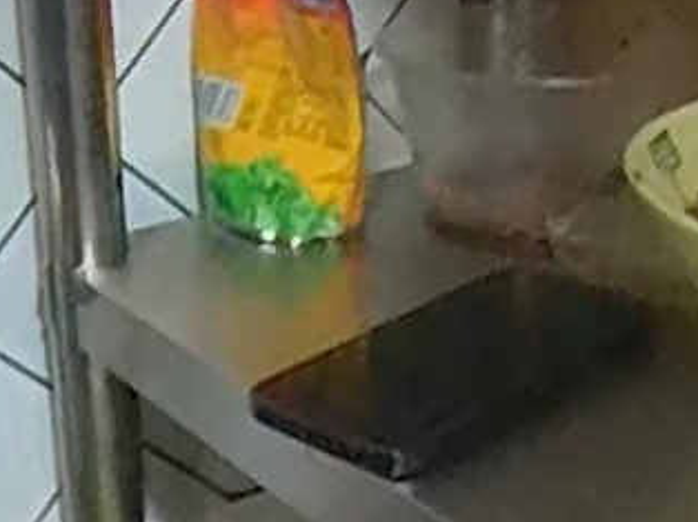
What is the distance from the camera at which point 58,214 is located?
0.628 meters

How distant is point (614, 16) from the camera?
2.225ft

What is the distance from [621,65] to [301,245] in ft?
0.596

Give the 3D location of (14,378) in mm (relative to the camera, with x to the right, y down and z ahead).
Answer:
(-157, 55, 655)

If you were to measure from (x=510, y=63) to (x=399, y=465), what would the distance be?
33.1 cm

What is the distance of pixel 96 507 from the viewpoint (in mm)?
667

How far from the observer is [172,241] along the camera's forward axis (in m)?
0.629

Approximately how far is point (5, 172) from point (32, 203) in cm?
2.1

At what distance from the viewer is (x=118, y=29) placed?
602 millimetres

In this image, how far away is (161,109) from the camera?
2.236ft

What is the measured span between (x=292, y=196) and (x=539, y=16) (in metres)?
0.177

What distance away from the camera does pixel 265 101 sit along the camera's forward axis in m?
0.626

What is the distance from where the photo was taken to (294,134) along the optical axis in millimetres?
620

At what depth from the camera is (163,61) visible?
663 millimetres

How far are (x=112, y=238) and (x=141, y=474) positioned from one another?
4.92 inches

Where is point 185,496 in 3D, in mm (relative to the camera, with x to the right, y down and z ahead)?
(-83, 120, 719)

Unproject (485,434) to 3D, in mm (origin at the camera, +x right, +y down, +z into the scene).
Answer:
(43, 54, 445)

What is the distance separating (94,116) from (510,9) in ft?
0.739
